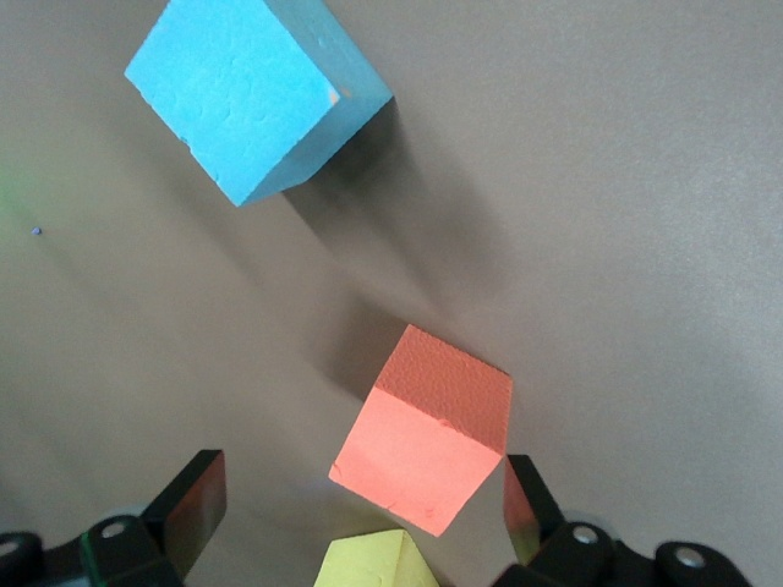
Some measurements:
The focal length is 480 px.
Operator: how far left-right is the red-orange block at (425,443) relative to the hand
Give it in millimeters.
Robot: 23 millimeters right
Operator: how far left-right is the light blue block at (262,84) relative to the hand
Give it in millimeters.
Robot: 33 millimeters left
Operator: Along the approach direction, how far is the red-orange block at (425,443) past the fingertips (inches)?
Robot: 1.3 inches
